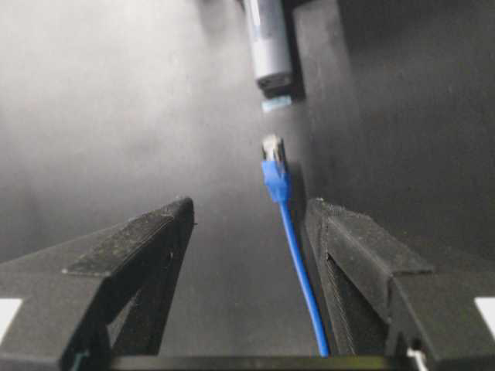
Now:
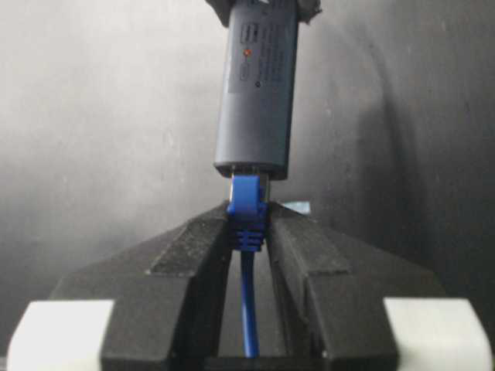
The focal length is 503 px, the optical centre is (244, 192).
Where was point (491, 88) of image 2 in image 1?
out of view
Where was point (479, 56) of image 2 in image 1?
out of view
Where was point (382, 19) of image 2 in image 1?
out of view
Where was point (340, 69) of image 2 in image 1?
out of view
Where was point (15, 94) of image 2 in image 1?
[54, 19]
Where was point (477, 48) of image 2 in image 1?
out of view
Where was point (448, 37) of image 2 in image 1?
out of view
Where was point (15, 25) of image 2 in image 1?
out of view
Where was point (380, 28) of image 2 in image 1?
out of view
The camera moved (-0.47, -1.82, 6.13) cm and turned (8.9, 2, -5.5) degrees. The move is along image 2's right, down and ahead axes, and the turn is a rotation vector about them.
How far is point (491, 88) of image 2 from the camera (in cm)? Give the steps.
Same point in image 1: out of view, so can't triangulate
Depth by eye ≈ 18.2 cm
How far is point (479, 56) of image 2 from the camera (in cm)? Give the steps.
Same point in image 1: out of view, so can't triangulate
Depth by eye ≈ 18.7 cm
